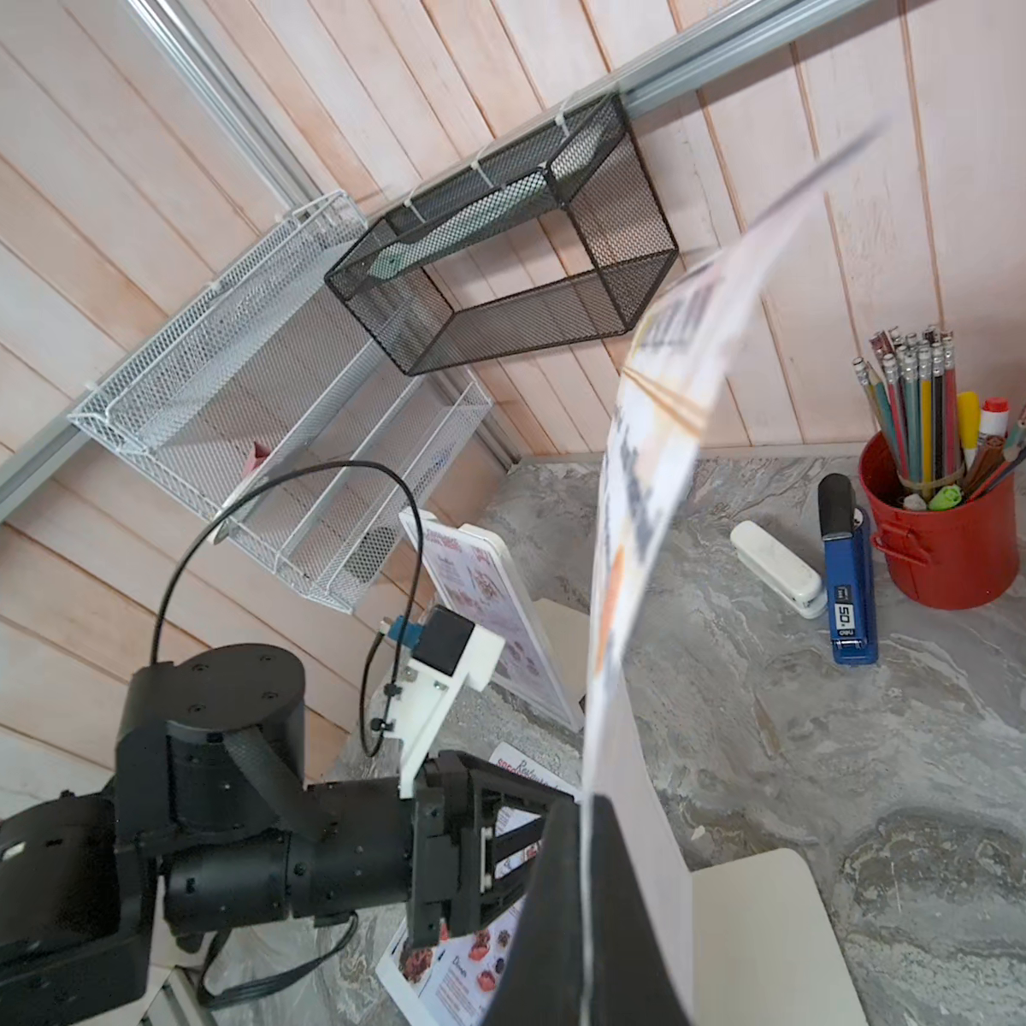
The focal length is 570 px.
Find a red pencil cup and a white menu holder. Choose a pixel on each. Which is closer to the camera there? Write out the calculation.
Red pencil cup: at (952, 553), depth ≈ 41.3 cm
White menu holder: at (473, 571), depth ≈ 51.8 cm
Depths: 41.3 < 51.8
Closer: red pencil cup
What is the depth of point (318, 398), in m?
0.646
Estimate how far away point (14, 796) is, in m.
0.561
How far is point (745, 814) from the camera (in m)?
0.445
